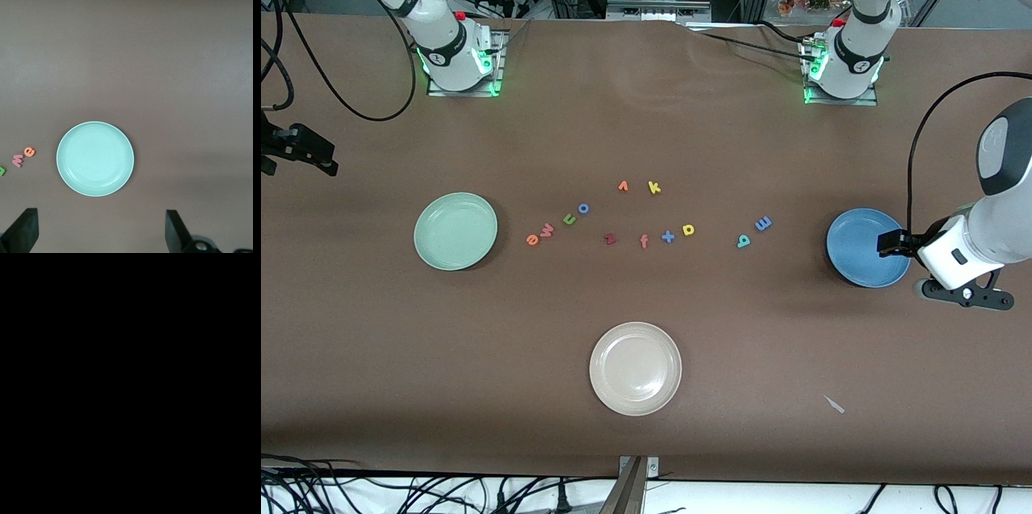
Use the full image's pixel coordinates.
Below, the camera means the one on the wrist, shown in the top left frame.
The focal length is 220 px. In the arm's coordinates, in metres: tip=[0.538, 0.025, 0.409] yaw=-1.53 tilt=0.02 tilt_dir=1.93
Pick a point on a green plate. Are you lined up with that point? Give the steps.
Green plate: pixel (95, 158)
Spot straight below the gripper: (115, 139)
Error right in the image ≈ -0.054 m
Error up in the image ≈ -0.051 m
Image right, in the arm's axes = (cos(yaw), sin(yaw)) = (cos(-1.53), sin(-1.53)) = (0.041, -0.999)
Image up, in the arm's axes = (-sin(yaw), cos(yaw)) = (0.999, 0.041)
Move = error right × image right + error up × image up = -0.054 × (0.041, -0.999) + (-0.051) × (0.999, 0.041) = (-0.053, 0.052) m
Target = tip + move = (0.538, 0.025) + (-0.053, 0.052) = (0.485, 0.077) m
Length of the move = √((-0.053)² + 0.052²) = 0.074 m
Lined up (within 0.02 m)? 0.074 ≥ 0.02, so no
